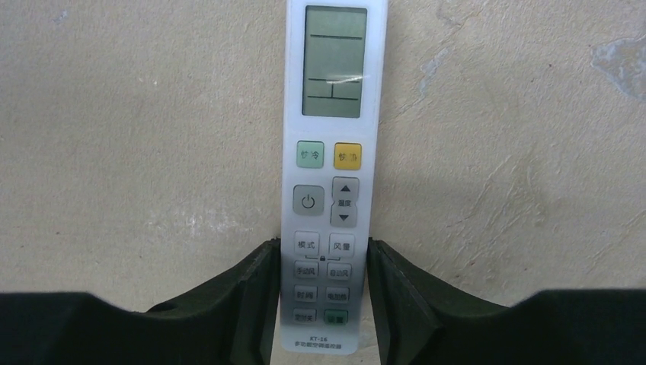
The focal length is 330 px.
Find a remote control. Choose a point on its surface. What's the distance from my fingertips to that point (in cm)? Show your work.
Where the fingertips would meet: pixel (324, 245), depth ≈ 14.8 cm
Remote control: pixel (335, 26), depth ≈ 11.6 cm
Forward = object depth − fingertip depth = 11.6 − 14.8 = -3.2 cm
Right of the fingertips ≈ 0.4 cm
Down from the fingertips ≈ -8.3 cm
Distance = √(forward² + right² + down²) = √((-3.2)² + 0.4² + (-8.3)²) = 8.9 cm
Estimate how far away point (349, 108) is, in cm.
12.2
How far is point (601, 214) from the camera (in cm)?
14.9
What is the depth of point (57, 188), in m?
0.150
